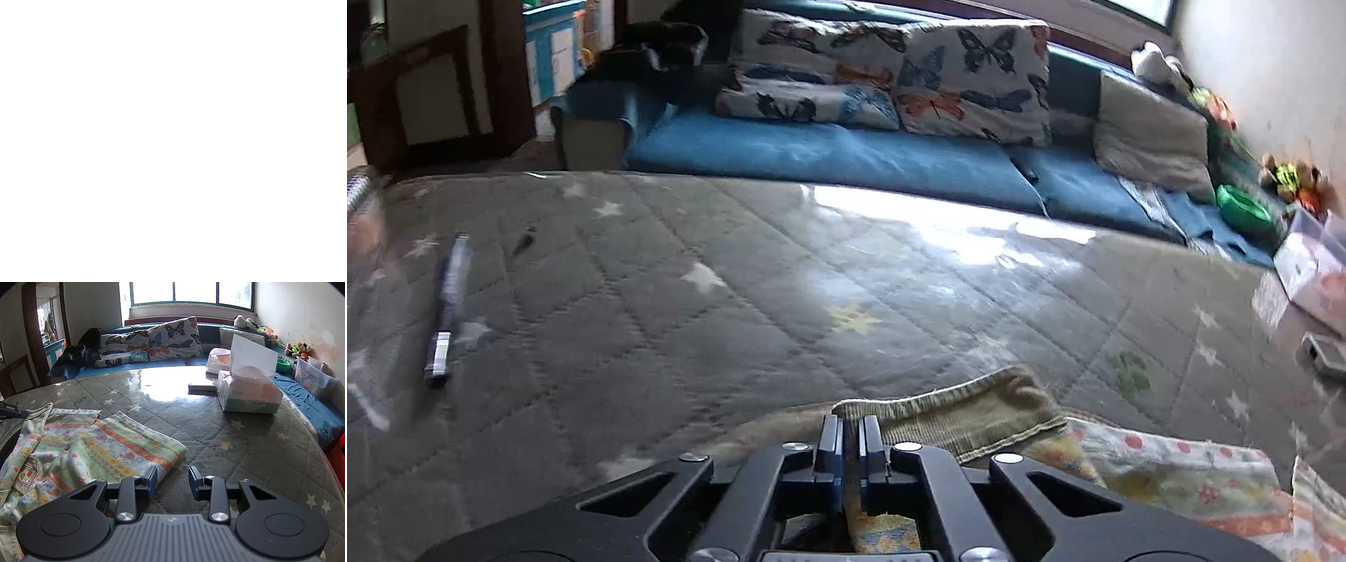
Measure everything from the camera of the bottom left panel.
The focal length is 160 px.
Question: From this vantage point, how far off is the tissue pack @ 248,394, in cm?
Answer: approximately 26.1 centimeters

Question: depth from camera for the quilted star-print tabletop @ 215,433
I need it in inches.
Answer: approximately 9.9 inches

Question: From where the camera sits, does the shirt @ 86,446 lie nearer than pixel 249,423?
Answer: yes

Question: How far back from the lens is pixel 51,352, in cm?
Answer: approximately 224.6 centimeters

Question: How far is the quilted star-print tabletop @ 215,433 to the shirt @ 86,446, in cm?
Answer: approximately 20.8 centimeters

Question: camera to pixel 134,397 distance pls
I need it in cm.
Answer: approximately 34.2 centimeters

